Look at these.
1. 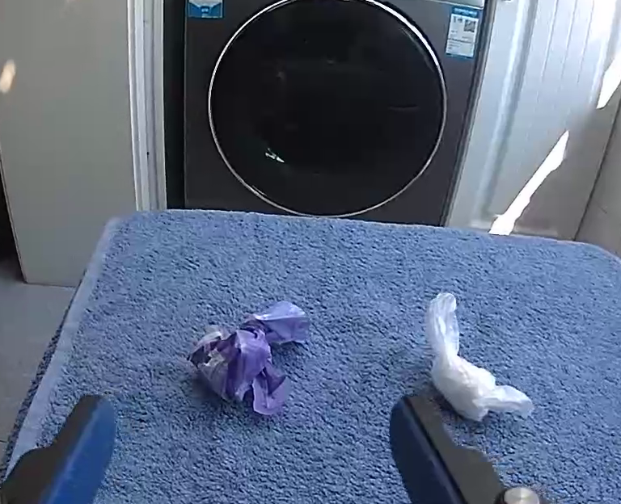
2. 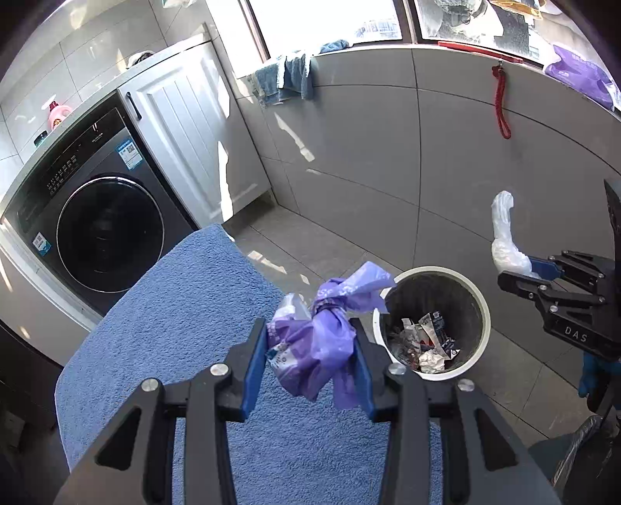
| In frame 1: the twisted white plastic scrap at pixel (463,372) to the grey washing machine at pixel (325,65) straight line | 73.9 centimeters |
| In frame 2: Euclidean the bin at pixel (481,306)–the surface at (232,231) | 112.4 centimeters |
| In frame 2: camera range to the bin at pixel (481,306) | 38.3 centimeters |
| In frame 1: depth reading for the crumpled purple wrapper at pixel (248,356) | 28.8 centimeters |
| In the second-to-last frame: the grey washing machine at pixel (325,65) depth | 90.9 centimeters |
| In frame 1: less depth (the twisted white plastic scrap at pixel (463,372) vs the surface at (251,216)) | the twisted white plastic scrap at pixel (463,372) |
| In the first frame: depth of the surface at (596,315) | 43.1 centimeters |
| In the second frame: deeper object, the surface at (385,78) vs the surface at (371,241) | the surface at (371,241) |
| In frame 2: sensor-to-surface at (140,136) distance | 61.6 centimeters |
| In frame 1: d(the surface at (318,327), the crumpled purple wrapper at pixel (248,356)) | 10.0 centimeters |
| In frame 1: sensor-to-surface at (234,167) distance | 101.7 centimeters |
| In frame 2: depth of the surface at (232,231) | 118.9 centimeters |
